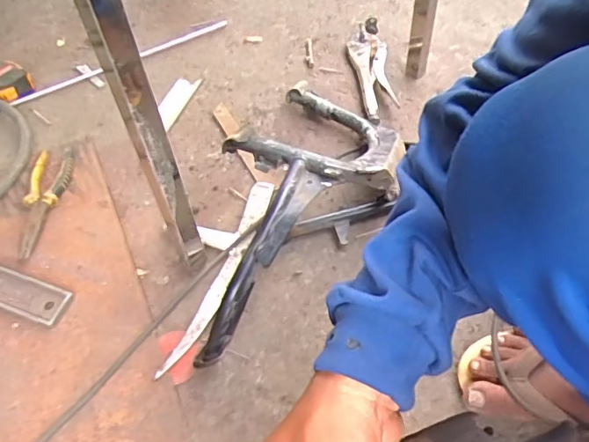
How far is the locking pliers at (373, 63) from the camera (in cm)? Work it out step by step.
Edge pixels: (370, 16), (399, 107)
Actual size parallel to the image plane ~ 15.6 cm
Size in the image = sqrt((399 - 370)**2 + (107 - 16)**2) = 96 px
Focal length ~ 500 px
Depth = focal length * actual size / size in the image = 500 * 15.6 / 96 = 81.2 cm
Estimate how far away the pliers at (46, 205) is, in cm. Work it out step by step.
Edge pixels: (74, 152), (18, 256)
Actual size parallel to the image plane ~ 16.1 cm
Size in the image = sqrt((74 - 18)**2 + (256 - 152)**2) = 118 px
Depth = focal length * actual size / size in the image = 500 * 16.1 / 118 = 68.2 cm
